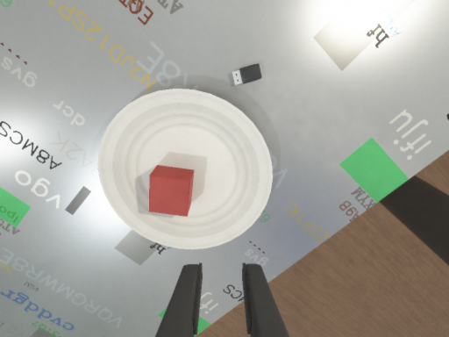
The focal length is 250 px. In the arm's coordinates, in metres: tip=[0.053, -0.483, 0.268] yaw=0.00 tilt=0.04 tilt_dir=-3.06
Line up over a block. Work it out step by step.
Block: at (170, 190)
Where the gripper would land: (228, 139)
Gap right in the picture ≈ -0.069 m
Gap up in the picture ≈ -0.055 m
Picture right, in the arm's axes = (cos(yaw), sin(yaw)) = (cos(0.00), sin(0.00)) = (1.000, 0.000)
Picture up, in the arm's axes = (-sin(yaw), cos(yaw)) = (0.000, 1.000)
Move = gap right × picture right + gap up × picture up = -0.069 × (1.000, 0.000) + (-0.055) × (0.000, 1.000) = (-0.069, -0.055) m
New position = tip + move = (0.053, -0.483) + (-0.069, -0.055) = (-0.016, -0.538) m
Length of the move = √((-0.069)² + (-0.055)²) = 0.088 m
Lined up before moving (within 0.02 m)? 0.088 ≥ 0.02, so no
